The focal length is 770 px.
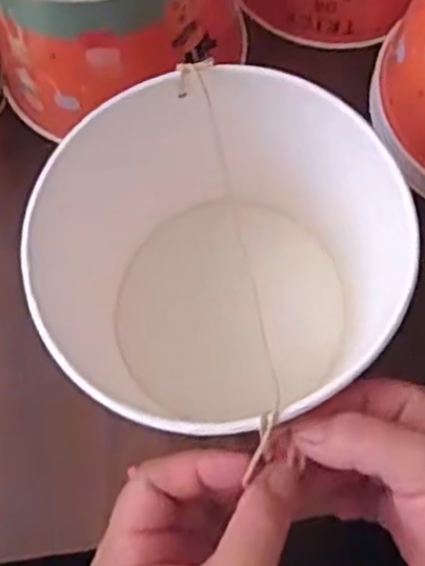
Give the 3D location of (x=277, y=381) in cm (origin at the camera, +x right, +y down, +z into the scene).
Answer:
(3.8, 5.3, 45.4)

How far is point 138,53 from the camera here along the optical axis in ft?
1.358

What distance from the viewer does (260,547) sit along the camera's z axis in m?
0.299

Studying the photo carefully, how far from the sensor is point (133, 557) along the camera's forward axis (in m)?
0.311

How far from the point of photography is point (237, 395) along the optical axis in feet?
1.485

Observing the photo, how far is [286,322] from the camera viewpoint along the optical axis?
45.7 centimetres

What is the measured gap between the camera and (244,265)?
0.459 meters

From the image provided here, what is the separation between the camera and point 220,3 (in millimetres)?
439

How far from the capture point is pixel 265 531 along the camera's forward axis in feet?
0.996

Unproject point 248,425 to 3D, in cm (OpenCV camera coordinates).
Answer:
(1.5, 5.2, 30.9)

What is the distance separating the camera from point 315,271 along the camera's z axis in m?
0.456

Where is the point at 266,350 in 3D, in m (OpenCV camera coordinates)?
(0.032, 0.037, 0.456)
